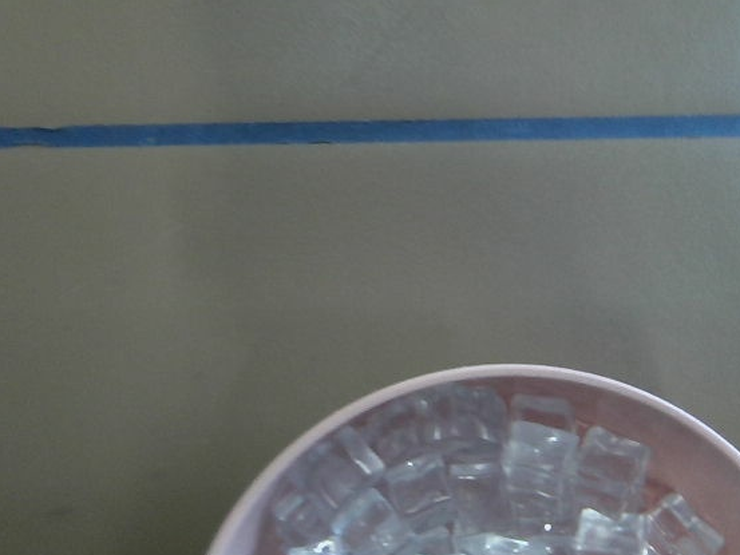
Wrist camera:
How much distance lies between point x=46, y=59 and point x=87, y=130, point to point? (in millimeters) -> Roughly 39 mm
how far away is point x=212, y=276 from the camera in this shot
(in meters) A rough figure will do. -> Roughly 0.28 m
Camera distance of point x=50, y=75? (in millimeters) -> Roughly 284 mm
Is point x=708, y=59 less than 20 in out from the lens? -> Yep
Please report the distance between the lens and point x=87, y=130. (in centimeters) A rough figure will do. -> Roughly 28 cm
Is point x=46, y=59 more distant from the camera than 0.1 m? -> Yep
